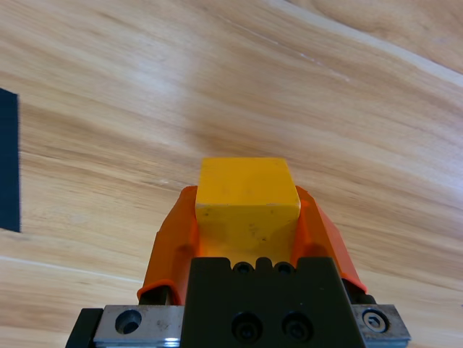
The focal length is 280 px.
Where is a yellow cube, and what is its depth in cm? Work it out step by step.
Position in the image: (247, 199)
Edges: (195, 210), (300, 210)
Apparent span = 300 − 195 = 105 px
Real span ≈ 4.1 cm
Depth = focal length × real span / apparent span = 280 × 4.1 / 105 = 10.9 cm
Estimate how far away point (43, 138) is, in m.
0.163
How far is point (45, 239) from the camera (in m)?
0.203
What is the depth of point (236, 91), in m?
0.157
